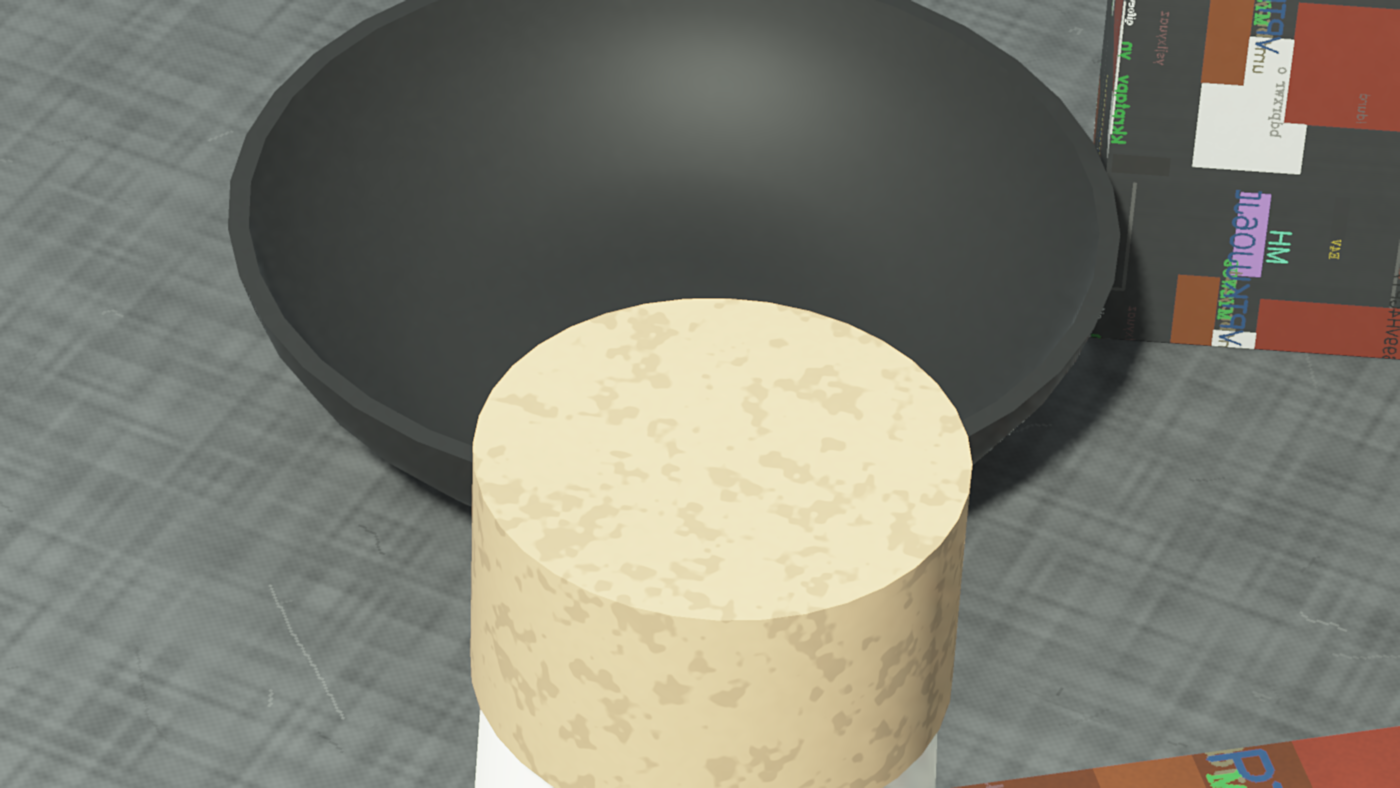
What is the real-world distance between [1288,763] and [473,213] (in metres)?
0.166

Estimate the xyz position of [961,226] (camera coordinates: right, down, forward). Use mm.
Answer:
(39, -25, 817)

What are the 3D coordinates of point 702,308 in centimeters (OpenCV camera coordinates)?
(0.0, -0.5, 33.8)

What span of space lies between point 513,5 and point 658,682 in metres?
0.517

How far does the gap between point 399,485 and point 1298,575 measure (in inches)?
5.12

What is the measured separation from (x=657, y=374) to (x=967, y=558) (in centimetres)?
44.9

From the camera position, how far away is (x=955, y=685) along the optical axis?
758 mm

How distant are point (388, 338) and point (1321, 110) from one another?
0.461 ft

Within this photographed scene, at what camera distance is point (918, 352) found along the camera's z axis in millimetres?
806

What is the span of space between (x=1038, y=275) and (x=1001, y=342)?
0.039 ft

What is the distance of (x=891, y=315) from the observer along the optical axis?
0.814m

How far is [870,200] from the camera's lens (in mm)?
826

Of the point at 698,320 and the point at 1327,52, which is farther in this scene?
the point at 1327,52

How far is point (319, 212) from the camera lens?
805 millimetres

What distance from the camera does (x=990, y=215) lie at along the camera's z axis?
2.670 ft

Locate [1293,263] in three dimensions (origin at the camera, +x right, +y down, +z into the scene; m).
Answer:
(0.088, -0.019, 0.806)

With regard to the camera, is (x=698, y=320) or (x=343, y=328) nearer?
(x=698, y=320)

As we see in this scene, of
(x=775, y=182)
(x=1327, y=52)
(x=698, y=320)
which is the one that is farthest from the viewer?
(x=775, y=182)

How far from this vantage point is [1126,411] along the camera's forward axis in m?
0.805

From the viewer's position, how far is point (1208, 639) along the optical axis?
2.516 feet

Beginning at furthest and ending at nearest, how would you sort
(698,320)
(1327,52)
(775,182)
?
(775,182) > (1327,52) > (698,320)

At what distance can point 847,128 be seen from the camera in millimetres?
831
